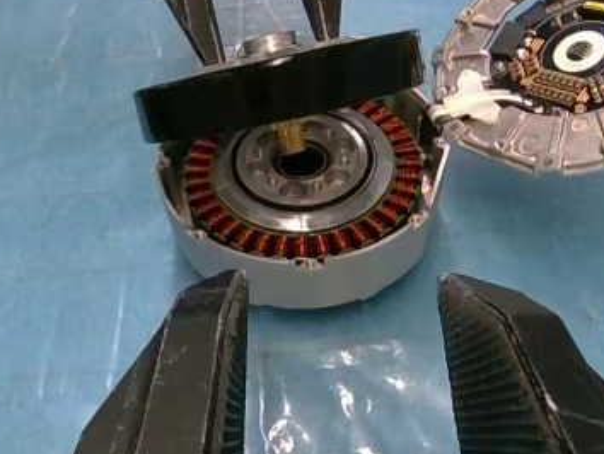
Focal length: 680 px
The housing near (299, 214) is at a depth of 20.1 cm.
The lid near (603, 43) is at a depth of 20.3 cm.
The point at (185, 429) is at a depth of 6.5 cm.
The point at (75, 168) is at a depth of 26.7 cm.
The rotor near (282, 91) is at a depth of 14.8 cm.
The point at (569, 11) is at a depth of 21.2 cm.
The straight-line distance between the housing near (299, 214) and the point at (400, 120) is 5.5 cm.
